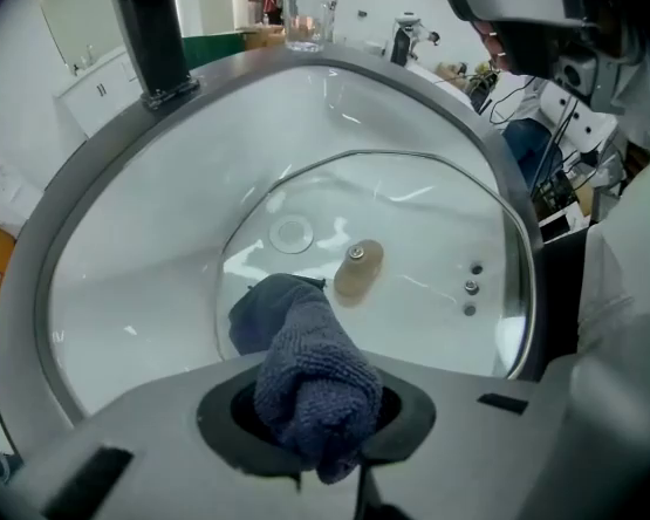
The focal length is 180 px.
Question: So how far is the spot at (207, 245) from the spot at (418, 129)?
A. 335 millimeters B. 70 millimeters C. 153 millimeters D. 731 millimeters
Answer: A.

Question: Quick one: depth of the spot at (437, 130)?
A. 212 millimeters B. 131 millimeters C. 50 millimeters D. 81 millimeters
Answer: A.

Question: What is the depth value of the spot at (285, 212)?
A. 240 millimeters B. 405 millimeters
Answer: A.

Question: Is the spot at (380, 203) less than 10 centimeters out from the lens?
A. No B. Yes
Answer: A.

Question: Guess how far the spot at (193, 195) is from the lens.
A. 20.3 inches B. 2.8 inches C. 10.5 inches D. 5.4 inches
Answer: D.

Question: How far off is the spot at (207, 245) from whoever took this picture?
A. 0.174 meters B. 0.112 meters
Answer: A.

